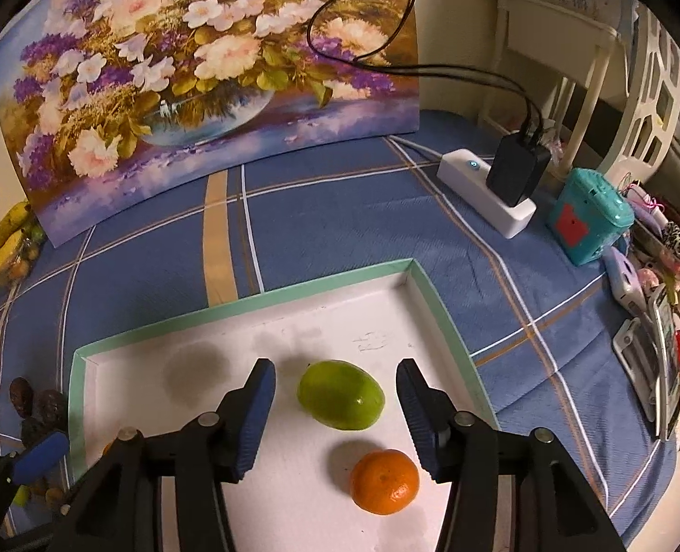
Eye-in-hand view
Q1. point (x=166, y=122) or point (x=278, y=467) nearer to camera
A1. Point (x=278, y=467).

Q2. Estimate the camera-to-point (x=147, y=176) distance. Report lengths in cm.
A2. Approx. 28.4 centimeters.

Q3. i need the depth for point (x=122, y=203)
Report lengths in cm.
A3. Approx. 28.9 centimeters.

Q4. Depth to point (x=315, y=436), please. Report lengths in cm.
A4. Approx. 15.5 centimeters.

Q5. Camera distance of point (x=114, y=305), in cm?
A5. Approx. 20.7 centimeters.

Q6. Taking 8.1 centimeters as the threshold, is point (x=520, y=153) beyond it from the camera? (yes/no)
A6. Yes.

